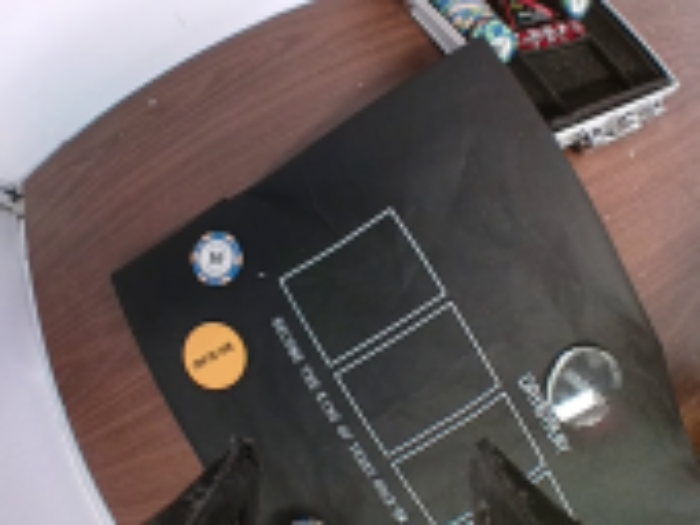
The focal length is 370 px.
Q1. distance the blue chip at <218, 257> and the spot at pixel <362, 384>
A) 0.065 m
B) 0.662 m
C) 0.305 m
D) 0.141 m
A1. D) 0.141 m

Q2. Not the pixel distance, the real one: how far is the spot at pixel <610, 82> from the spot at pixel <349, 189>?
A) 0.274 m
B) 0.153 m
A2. A) 0.274 m

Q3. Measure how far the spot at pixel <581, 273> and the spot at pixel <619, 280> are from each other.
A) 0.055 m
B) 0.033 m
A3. B) 0.033 m

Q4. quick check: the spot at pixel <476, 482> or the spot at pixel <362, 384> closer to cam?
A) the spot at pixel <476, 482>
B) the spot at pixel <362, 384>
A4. A) the spot at pixel <476, 482>

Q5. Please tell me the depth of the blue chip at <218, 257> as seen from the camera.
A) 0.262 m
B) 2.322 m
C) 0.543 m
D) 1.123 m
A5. A) 0.262 m

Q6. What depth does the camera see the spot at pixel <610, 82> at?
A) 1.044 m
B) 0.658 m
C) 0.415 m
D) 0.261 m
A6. D) 0.261 m

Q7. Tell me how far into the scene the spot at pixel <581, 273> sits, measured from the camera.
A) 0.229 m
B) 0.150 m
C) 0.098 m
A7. A) 0.229 m

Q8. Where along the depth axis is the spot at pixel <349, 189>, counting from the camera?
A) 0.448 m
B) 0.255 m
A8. B) 0.255 m

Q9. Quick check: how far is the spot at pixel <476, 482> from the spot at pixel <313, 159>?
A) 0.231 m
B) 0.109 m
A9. A) 0.231 m

